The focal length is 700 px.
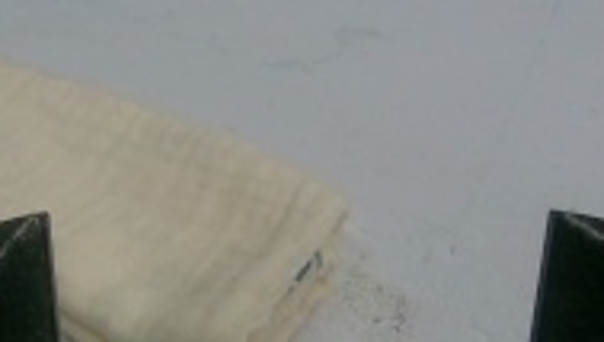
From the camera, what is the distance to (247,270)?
0.17 metres

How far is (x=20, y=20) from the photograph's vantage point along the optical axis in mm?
286

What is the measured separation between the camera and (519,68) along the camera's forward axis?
313mm

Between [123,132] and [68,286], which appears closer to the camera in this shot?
[68,286]

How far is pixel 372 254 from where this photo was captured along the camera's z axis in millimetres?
212

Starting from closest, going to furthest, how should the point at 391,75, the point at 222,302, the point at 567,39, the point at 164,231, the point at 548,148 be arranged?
1. the point at 222,302
2. the point at 164,231
3. the point at 548,148
4. the point at 391,75
5. the point at 567,39

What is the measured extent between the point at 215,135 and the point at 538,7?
219mm

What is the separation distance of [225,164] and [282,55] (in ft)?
0.35

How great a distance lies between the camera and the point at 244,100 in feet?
0.87

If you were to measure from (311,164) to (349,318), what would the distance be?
0.07 meters

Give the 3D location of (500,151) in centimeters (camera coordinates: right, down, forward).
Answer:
(7.1, -0.6, 26.3)

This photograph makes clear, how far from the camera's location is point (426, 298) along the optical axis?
0.20 m

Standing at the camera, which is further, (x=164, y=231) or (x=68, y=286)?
(x=164, y=231)

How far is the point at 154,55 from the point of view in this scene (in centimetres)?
28.0

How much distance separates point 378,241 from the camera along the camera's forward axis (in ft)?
0.71

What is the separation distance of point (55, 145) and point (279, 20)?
0.470 feet

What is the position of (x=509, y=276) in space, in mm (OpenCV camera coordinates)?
(61, 32, 215)

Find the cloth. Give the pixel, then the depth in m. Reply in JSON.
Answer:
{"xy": [30, 186], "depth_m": 0.183}
